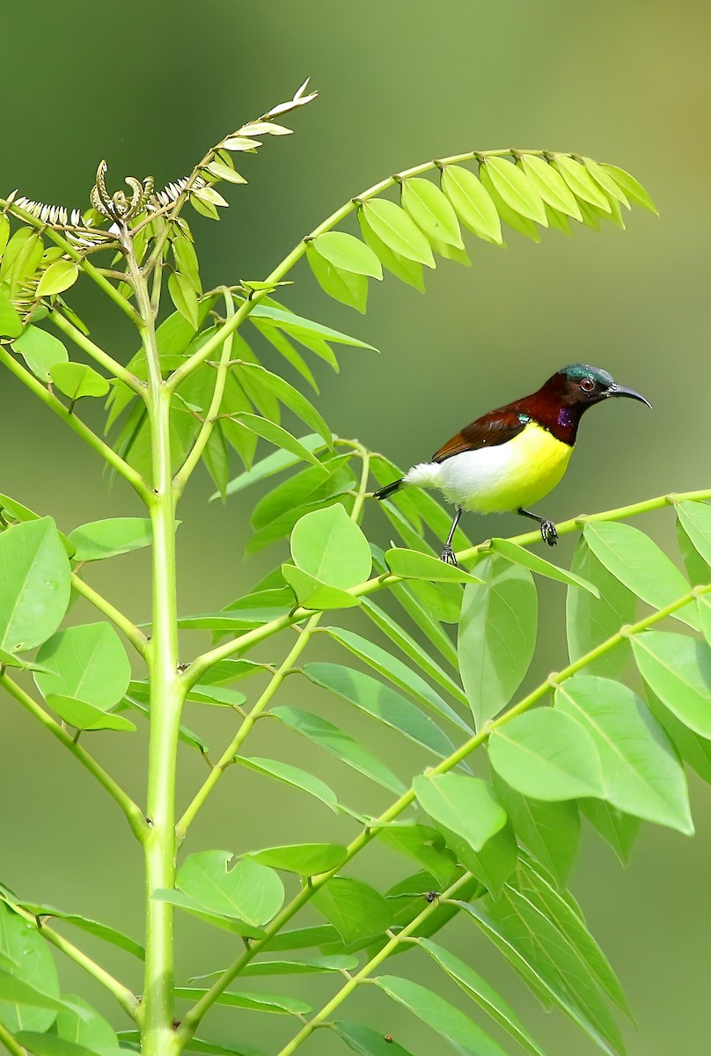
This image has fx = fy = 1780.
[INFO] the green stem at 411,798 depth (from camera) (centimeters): 52
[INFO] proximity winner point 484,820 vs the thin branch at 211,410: point 484,820
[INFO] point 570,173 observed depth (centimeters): 65
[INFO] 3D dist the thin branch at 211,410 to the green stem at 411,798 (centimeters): 16
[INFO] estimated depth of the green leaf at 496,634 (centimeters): 60
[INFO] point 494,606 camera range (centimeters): 61
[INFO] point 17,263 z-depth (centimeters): 60
